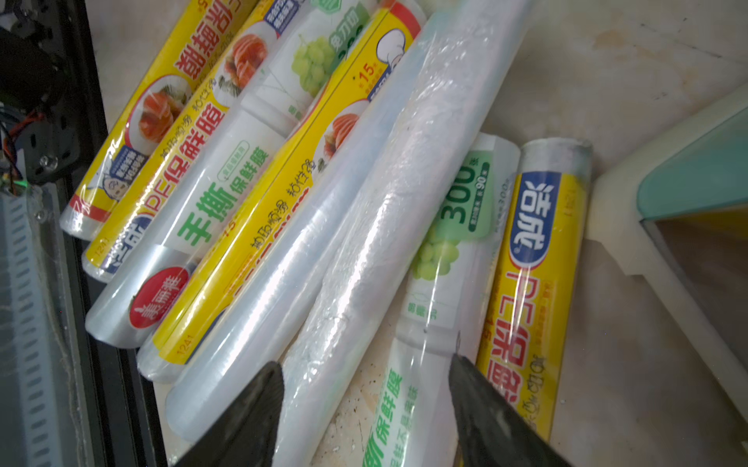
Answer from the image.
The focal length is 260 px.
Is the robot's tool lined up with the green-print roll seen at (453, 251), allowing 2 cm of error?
No
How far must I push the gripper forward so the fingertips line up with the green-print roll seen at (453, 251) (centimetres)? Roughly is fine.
6 cm
